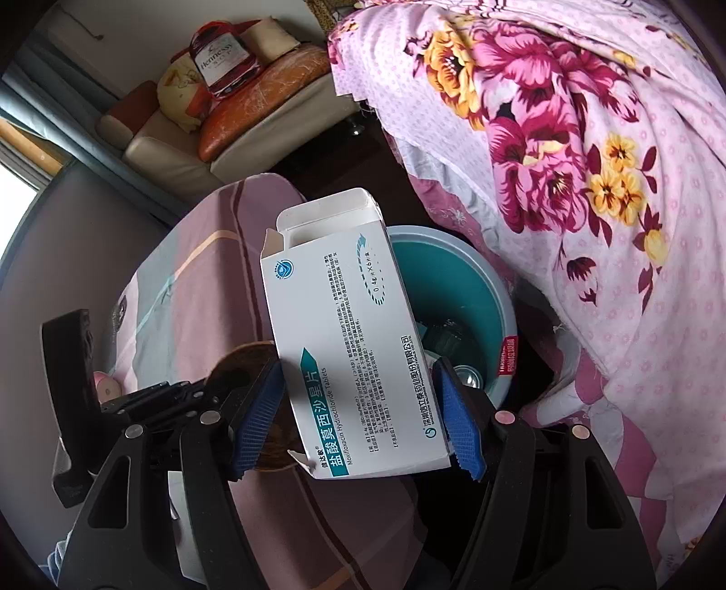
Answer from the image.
[INFO] the opened white medicine box width estimate: 5.9 cm
